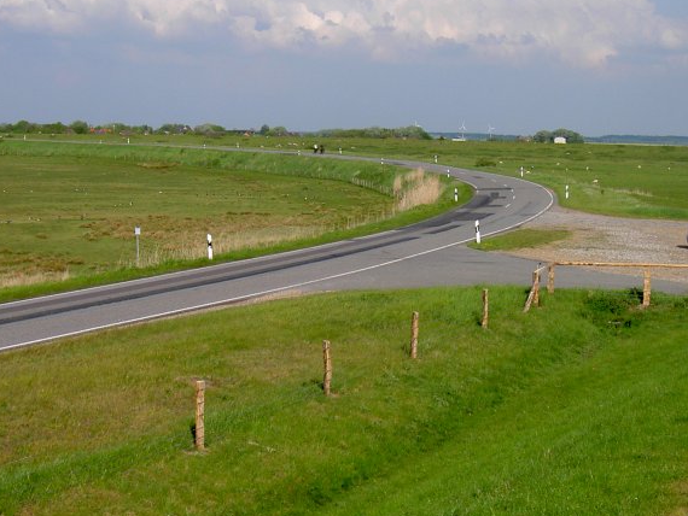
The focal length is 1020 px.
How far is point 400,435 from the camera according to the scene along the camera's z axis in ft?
61.8

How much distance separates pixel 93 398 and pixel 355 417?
193 inches

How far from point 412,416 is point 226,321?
8138mm

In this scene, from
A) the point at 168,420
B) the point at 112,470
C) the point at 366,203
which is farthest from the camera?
the point at 366,203

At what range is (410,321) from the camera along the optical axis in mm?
26763

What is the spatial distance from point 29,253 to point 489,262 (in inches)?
853

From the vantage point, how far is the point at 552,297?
30.9 meters

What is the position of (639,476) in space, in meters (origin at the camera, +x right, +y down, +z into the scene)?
(3.51, 2.61, 12.07)

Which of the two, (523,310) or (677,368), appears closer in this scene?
(677,368)

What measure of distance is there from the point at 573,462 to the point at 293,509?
178 inches

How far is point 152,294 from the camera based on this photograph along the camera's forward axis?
32.4 meters

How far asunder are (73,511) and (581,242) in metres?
38.3

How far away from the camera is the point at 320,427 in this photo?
1804 cm

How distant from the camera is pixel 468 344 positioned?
2469 centimetres

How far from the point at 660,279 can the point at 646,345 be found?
1110cm

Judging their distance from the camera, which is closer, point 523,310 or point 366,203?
point 523,310

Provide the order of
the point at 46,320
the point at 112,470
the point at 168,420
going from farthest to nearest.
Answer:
the point at 46,320 > the point at 168,420 > the point at 112,470

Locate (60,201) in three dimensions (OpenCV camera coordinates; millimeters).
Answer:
(-20976, -4139, 75118)

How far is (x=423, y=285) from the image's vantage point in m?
35.3

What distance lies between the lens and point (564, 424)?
57.2 feet

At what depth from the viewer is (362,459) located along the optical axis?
17505mm

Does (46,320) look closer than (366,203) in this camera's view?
Yes

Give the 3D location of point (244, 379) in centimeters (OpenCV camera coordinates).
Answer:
(-207, 252, 2095)
